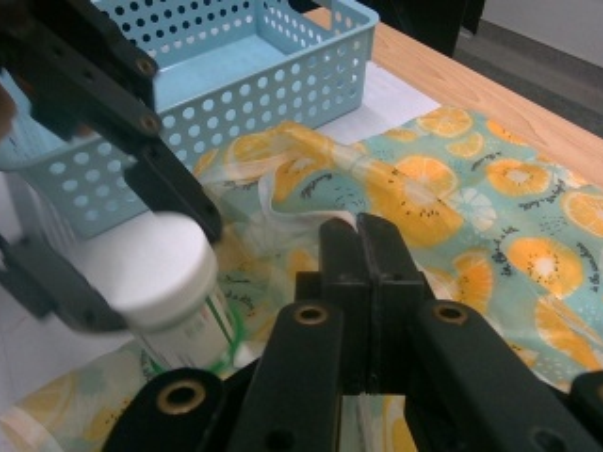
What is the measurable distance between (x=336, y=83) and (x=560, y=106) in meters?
1.324

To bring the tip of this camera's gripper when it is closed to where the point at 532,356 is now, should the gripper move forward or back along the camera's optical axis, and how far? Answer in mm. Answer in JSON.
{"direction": "forward", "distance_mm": 82}

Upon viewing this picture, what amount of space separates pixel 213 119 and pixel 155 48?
19.5cm

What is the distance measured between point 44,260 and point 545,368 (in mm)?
211

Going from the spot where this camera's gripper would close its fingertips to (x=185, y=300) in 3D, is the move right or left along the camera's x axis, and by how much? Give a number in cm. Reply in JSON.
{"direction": "left", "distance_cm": 5.0}

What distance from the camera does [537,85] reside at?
4.611 ft

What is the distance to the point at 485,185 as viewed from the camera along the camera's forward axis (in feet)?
0.974

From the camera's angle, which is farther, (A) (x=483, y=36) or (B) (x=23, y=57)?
(A) (x=483, y=36)

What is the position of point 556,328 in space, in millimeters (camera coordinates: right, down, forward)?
(131, 53, 204)

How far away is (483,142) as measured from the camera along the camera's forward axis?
33.1cm

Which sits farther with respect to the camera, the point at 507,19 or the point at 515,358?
the point at 507,19

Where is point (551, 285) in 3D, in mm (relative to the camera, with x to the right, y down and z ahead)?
(152, 36, 242)

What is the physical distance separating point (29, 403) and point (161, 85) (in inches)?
13.09

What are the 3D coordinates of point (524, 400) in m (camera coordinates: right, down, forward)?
(0.029, 0.022, 0.051)

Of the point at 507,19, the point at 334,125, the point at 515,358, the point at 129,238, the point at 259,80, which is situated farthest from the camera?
the point at 507,19

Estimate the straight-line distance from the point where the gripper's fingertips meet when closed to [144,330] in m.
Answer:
0.071

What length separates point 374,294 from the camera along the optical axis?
0.079 m

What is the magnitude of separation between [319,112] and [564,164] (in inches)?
8.54

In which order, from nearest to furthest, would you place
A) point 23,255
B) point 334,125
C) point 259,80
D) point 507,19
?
1. point 23,255
2. point 259,80
3. point 334,125
4. point 507,19

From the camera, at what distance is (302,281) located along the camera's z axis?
89mm

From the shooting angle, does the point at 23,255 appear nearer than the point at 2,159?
Yes

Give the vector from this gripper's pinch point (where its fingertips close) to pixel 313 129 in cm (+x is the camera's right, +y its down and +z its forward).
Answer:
(-0.2, -9.6, 25.5)

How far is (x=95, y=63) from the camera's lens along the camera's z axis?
0.145 metres

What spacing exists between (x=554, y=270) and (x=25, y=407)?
0.288 m

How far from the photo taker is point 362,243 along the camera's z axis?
0.313ft

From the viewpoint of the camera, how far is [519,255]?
0.255 metres

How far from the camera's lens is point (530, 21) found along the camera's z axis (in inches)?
56.84
